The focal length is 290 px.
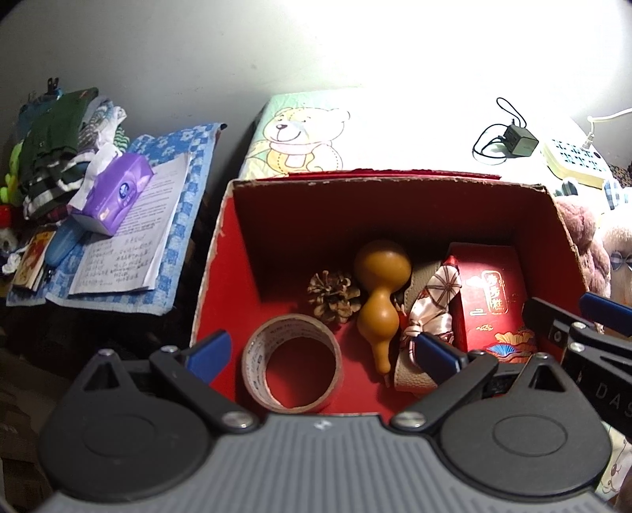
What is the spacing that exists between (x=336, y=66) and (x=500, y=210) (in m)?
0.47

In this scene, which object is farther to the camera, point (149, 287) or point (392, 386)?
point (149, 287)

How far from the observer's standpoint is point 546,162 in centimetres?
41.0

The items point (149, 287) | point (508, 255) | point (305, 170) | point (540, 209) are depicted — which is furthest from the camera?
point (305, 170)

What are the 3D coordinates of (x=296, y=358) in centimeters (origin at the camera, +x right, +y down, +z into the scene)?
(-3.0, 9.4, 28.1)

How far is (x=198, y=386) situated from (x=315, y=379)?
0.21 metres

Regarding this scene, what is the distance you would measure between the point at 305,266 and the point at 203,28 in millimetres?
532

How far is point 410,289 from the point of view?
10.95 inches

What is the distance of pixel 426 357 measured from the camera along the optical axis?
0.12m

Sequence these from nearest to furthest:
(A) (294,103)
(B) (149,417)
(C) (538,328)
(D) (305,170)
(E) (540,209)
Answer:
(B) (149,417) < (C) (538,328) < (E) (540,209) < (D) (305,170) < (A) (294,103)

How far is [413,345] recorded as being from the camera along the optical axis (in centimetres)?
24.4

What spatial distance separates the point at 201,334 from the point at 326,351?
139mm

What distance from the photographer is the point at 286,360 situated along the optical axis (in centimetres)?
28.0

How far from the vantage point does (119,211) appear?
1.353ft

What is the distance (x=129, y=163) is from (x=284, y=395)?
46.0cm

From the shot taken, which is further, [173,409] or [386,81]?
[386,81]

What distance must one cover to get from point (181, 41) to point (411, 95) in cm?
50.4

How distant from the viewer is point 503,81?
0.49 m

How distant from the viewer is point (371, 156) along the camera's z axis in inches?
16.91

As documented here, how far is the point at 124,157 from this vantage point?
0.42m

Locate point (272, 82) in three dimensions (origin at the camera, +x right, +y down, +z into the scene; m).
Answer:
(-0.117, -0.389, 0.542)

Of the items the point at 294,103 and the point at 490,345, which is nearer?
the point at 490,345

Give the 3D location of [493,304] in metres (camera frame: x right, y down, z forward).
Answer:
(0.160, 0.039, 0.249)
